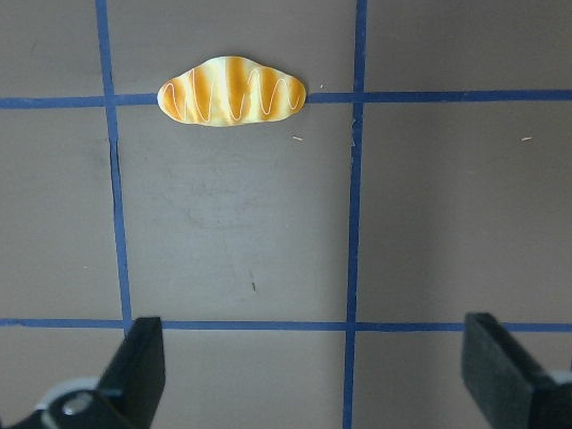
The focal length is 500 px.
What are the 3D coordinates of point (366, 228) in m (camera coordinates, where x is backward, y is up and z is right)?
(-0.510, -0.015, 0.082)

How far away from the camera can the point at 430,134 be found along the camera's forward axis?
484 millimetres

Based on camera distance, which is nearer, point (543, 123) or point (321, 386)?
point (543, 123)

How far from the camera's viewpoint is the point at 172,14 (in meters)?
0.460

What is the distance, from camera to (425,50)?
463 mm

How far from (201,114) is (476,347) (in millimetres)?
369

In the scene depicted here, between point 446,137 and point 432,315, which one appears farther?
point 432,315

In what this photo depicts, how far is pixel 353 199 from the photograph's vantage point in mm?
502

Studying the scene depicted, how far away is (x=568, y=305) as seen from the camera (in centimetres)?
52.7

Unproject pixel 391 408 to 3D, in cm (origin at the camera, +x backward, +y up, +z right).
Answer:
(-56.4, -21.6, 11.7)

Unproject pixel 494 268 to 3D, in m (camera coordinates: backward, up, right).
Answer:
(-0.518, -0.055, 0.214)

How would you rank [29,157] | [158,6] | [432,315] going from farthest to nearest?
[432,315] → [29,157] → [158,6]

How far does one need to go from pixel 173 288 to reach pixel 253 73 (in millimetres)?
241

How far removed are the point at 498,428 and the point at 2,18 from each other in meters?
0.525

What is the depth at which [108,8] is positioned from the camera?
0.460 metres

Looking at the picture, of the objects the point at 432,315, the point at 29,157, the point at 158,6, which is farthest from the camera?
the point at 432,315

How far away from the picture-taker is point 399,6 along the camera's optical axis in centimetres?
45.4

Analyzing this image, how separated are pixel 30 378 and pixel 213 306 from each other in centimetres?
23.3

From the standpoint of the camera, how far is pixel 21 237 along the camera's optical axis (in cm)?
52.2

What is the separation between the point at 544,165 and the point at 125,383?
1.585 ft

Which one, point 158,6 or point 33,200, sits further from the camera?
point 33,200

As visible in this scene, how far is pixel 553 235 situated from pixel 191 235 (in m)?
0.367

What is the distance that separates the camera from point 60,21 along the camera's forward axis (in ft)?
1.521
